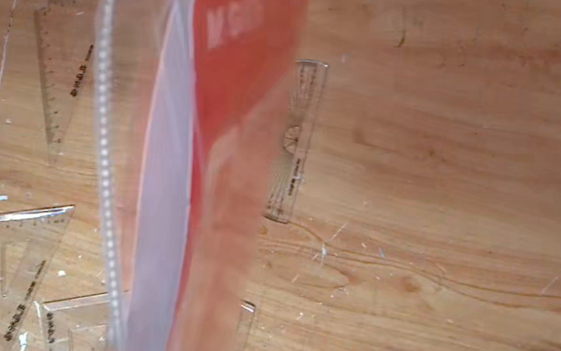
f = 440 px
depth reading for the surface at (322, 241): 28.0 centimetres
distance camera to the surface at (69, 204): 27.2 centimetres
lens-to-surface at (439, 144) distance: 29.7 centimetres
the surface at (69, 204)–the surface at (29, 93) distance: 8.6 centimetres
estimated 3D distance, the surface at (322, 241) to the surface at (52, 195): 17.7 centimetres
